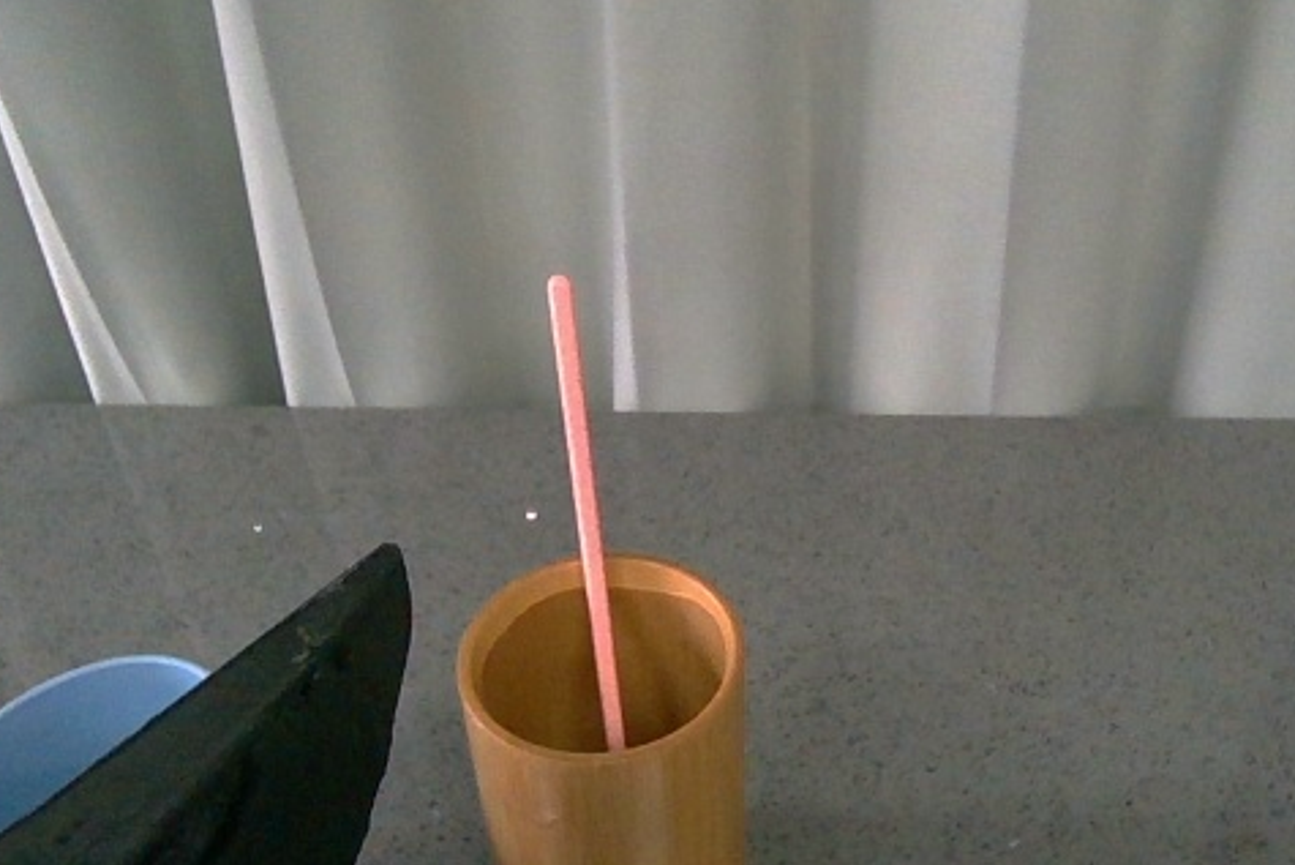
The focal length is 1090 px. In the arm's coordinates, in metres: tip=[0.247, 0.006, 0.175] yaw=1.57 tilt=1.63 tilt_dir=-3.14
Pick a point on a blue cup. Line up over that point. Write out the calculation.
Blue cup: at (74, 716)
Going straight down, the gripper lands: below the image
Offset right in the image ≈ -0.224 m
Offset up in the image ≈ 0.166 m
Image right, in the arm's axes = (cos(yaw), sin(yaw)) = (cos(1.57), sin(1.57)) = (0.001, 1.000)
Image up, in the arm's axes = (-sin(yaw), cos(yaw)) = (-1.000, 0.001)
Move = offset right × image right + offset up × image up = -0.224 × (0.001, 1.000) + 0.166 × (-1.000, 0.001) = (-0.166, -0.224) m
New position = tip + move = (0.247, 0.006) + (-0.166, -0.224) = (0.081, -0.218) m
Distance to move = √((-0.166)² + (-0.224)²) = 0.279 m
Lined up before moving (within 0.02 m)? 0.279 ≥ 0.02, so no
